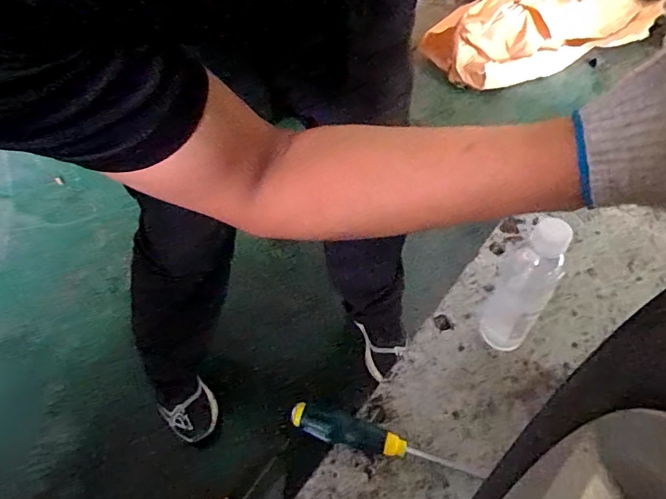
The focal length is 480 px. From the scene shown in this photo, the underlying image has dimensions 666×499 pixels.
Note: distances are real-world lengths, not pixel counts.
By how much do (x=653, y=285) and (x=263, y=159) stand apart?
56.6 cm

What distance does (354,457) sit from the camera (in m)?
0.529

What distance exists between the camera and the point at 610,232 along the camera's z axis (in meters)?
0.690

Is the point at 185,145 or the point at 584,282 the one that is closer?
the point at 185,145

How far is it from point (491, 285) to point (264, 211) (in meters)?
0.393

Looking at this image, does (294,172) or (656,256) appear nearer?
(294,172)

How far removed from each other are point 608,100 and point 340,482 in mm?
442

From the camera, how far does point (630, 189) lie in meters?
0.261

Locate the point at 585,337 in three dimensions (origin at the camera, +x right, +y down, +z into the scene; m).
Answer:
(0.316, 0.111, 0.599)

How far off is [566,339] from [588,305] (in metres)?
0.063

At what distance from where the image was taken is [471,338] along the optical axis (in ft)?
1.965

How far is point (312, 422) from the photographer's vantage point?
0.524m

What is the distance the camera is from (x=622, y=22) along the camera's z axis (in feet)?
6.341

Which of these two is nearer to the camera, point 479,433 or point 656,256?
point 479,433

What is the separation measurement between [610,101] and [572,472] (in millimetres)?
187

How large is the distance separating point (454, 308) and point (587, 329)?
0.545 feet

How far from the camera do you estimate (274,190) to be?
1.164ft

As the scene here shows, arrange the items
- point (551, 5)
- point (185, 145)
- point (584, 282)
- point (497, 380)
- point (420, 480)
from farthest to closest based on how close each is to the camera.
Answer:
point (551, 5)
point (584, 282)
point (497, 380)
point (420, 480)
point (185, 145)

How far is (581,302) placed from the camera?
62.3cm

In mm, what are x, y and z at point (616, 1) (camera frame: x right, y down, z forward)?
(1172, -1028, 1973)

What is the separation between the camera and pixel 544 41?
1.701 meters

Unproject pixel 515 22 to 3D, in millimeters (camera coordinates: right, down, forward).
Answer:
(658, -821, 1724)

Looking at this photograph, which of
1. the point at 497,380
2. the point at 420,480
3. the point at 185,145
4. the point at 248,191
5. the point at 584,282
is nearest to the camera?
the point at 185,145
